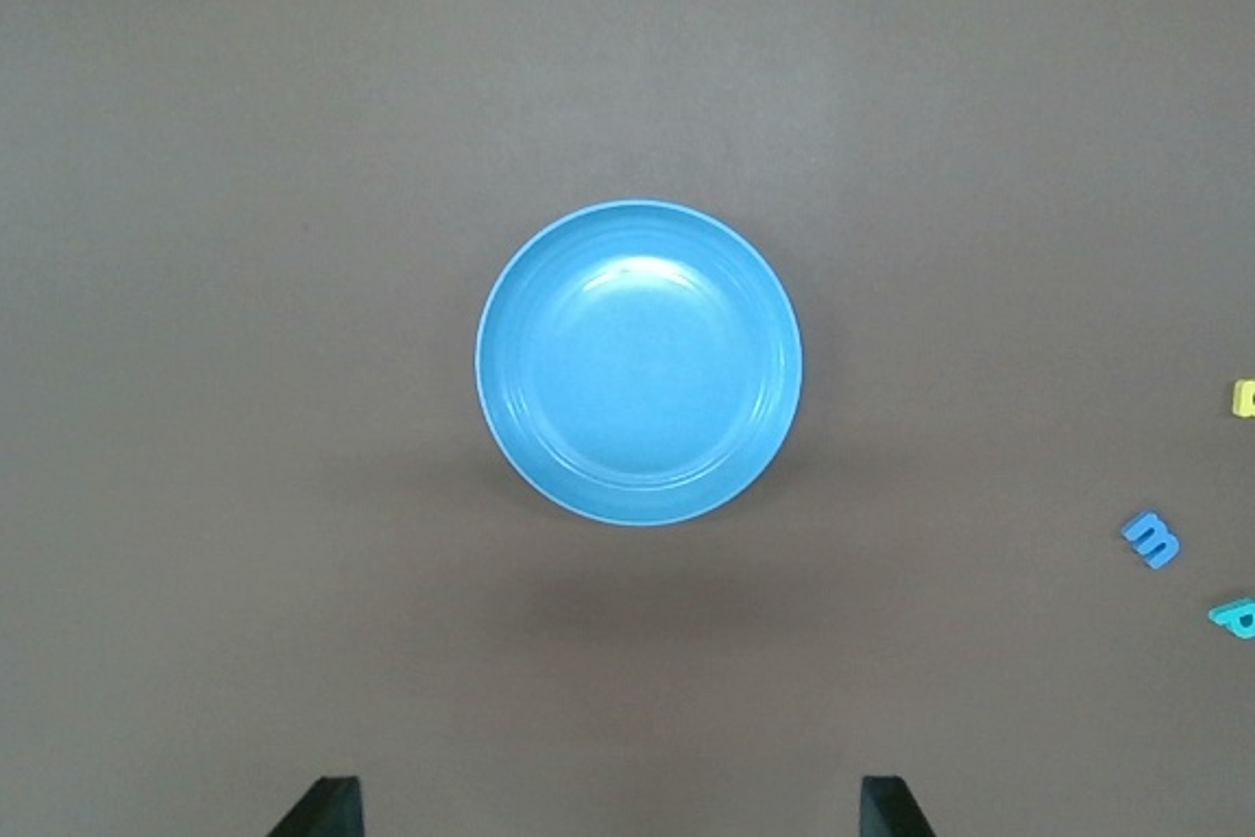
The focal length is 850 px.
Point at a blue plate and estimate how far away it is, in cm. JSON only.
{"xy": [639, 341], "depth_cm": 52.8}
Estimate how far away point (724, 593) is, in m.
0.572
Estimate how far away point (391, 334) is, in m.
0.530
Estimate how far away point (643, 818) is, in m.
0.613
